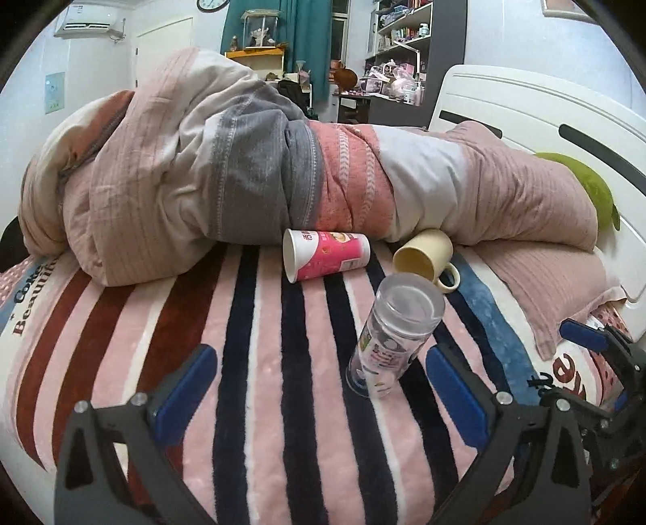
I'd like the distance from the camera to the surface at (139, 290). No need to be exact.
approximately 32 centimeters
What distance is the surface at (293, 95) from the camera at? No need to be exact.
approximately 167 centimeters
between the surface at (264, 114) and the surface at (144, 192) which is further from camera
the surface at (264, 114)
